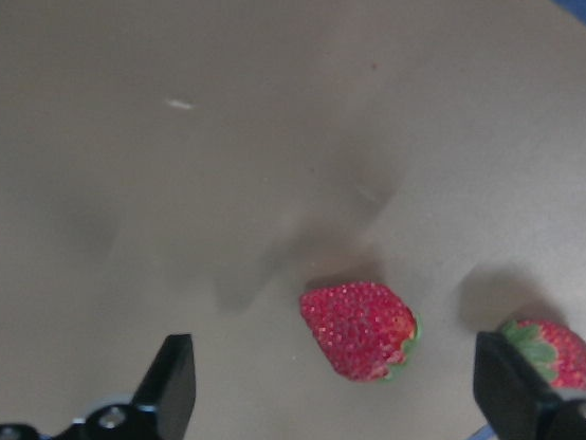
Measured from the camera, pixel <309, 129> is 13.5 cm away.
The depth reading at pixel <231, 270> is 16.1 cm.
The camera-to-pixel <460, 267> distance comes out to 16.7 cm.
